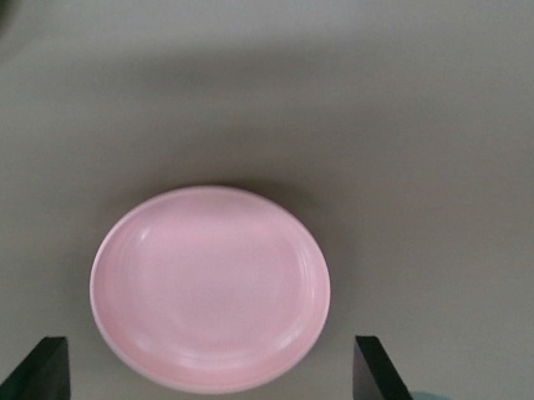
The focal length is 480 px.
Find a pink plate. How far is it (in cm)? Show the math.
Pixel: (209, 283)
Edge pixels: (90, 290), (329, 290)
Apparent span = 329 − 90 = 239 px
Actual span ≈ 19.8 cm
Distance from the camera = focal length × actual span / apparent span = 480 × 19.8 / 239 = 39.8 cm
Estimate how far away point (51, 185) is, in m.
0.387
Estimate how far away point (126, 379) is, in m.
0.454
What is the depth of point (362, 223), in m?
0.402
